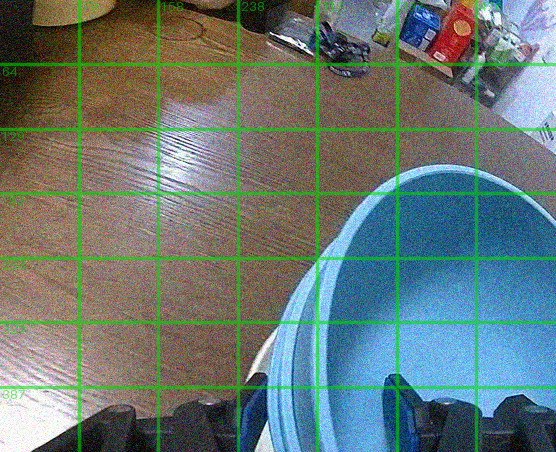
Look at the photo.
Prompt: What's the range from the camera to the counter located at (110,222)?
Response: ~30.7cm

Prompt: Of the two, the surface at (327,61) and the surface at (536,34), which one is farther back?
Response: the surface at (536,34)

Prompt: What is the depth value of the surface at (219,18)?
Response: ~57.3cm

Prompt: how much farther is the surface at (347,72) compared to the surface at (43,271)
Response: ~29.4cm

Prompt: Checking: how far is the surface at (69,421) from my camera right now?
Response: ~21.2cm

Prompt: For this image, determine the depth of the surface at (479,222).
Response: ~16.2cm

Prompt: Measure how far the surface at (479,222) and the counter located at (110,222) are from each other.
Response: ~26.0cm

